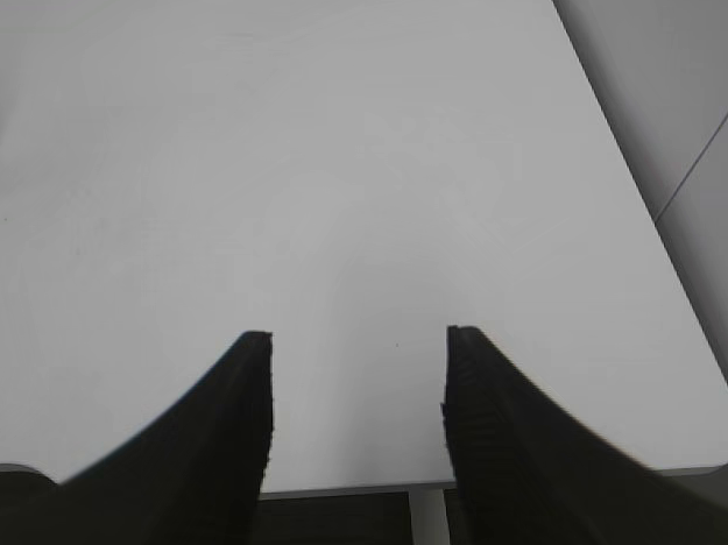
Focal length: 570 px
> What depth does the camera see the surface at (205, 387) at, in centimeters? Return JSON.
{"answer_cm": 9.4}
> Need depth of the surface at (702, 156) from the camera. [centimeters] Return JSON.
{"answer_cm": 42.5}
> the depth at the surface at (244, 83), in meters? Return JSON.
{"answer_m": 0.533}
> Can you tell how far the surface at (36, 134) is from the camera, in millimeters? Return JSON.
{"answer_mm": 485}
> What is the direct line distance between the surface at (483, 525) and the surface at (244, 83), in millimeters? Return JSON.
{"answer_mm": 507}
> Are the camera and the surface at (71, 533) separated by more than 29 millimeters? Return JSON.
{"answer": true}
